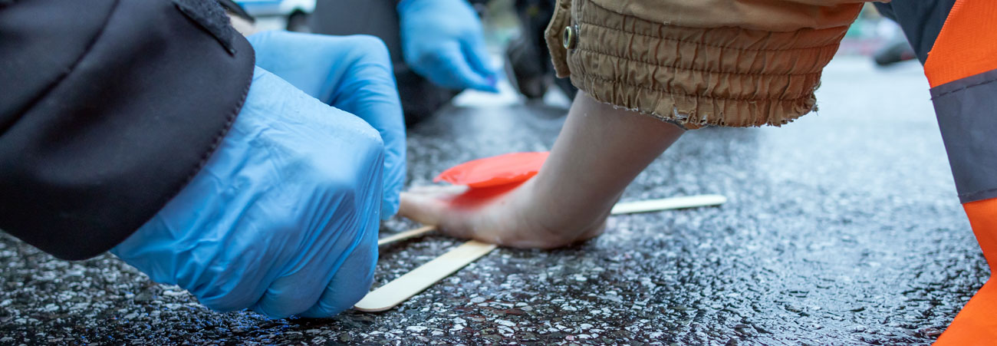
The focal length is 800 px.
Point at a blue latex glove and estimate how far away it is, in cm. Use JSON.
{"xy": [274, 210], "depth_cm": 34.5}
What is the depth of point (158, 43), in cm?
33.0
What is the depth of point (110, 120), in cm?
32.3
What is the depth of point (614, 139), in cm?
43.6
